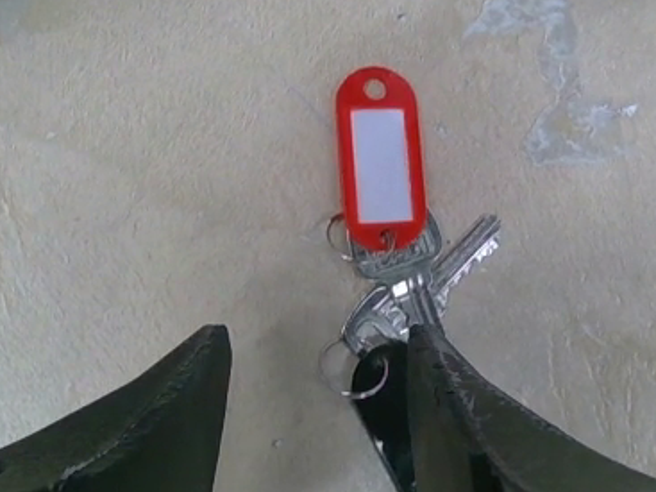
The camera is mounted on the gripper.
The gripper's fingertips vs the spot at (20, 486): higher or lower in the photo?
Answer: higher
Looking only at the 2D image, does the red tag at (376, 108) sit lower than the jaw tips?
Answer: no
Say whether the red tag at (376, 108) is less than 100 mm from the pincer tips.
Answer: yes
